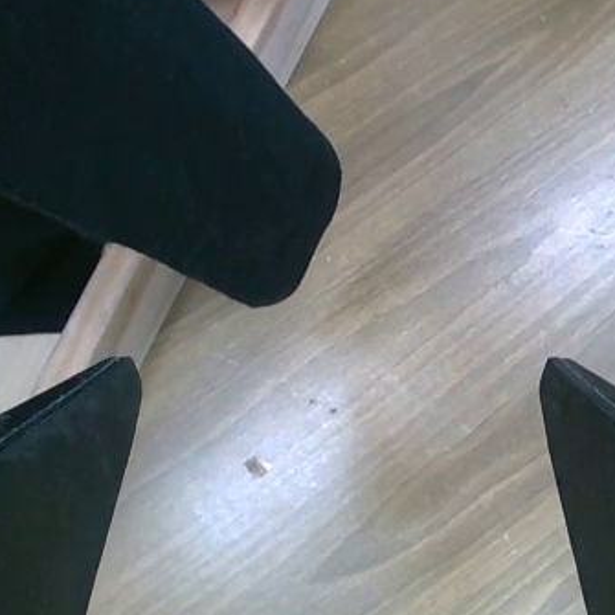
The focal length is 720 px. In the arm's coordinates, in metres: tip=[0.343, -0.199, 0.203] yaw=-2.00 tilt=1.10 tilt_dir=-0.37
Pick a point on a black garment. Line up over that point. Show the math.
Black garment: at (10, 94)
Spot straight below the gripper: (395, 415)
Gap right in the image ≈ -0.054 m
Gap up in the image ≈ 0.048 m
Image right, in the arm's axes = (cos(yaw), sin(yaw)) = (cos(-2.00), sin(-2.00)) = (-0.416, -0.909)
Image up, in the arm's axes = (-sin(yaw), cos(yaw)) = (0.909, -0.416)
Move = gap right × image right + gap up × image up = -0.054 × (-0.416, -0.909) + 0.048 × (0.909, -0.416) = (0.066, 0.029) m
Target = tip + move = (0.343, -0.199) + (0.066, 0.029) = (0.409, -0.170) m
Length of the move = √(0.066² + 0.029²) = 0.072 m
Lined up before the move (within 0.02 m)? 0.072 ≥ 0.02, so no
